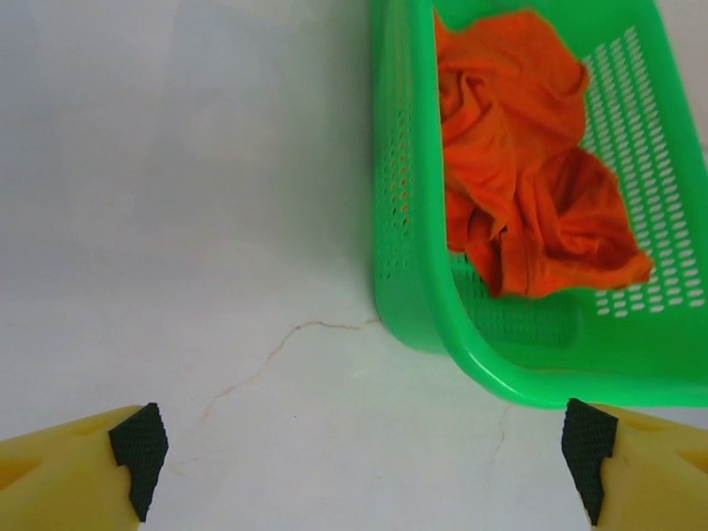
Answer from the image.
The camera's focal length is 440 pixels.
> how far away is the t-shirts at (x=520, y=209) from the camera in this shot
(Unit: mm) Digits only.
309
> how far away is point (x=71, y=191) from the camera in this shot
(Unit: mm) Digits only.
200
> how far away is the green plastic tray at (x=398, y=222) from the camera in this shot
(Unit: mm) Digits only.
222
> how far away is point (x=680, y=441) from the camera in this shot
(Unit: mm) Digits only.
71
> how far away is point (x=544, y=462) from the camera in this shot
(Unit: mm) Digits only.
295
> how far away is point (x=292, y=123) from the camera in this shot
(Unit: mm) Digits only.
272
